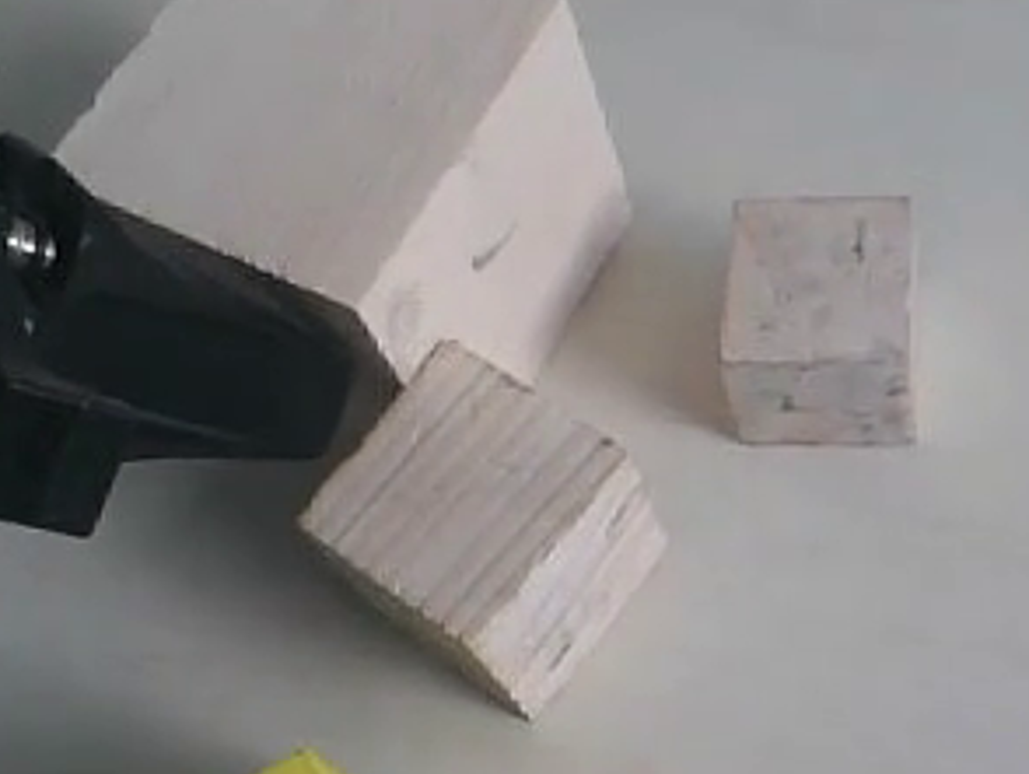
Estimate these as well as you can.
What is wider in real life, the large pale wooden cube @ column 358, row 110 or the small pale wooden cube @ column 817, row 327?
the large pale wooden cube

right or left: where does the small pale wooden cube @ column 817, row 327 have to go to get to the large pale wooden cube @ column 358, row 110?
left

In the photo, compared with the small pale wooden cube @ column 817, row 327, is the large pale wooden cube @ column 358, row 110 down or up?
up

